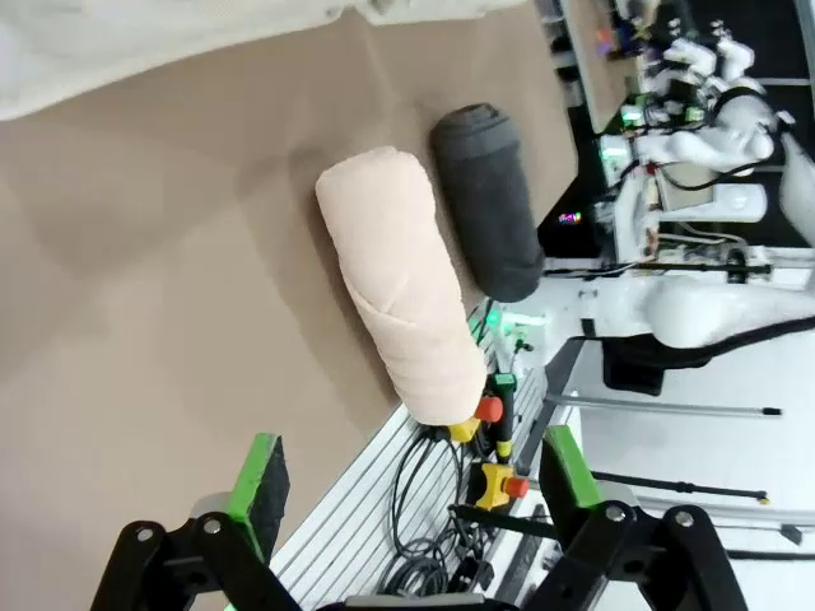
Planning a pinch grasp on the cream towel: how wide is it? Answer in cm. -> 7.7 cm
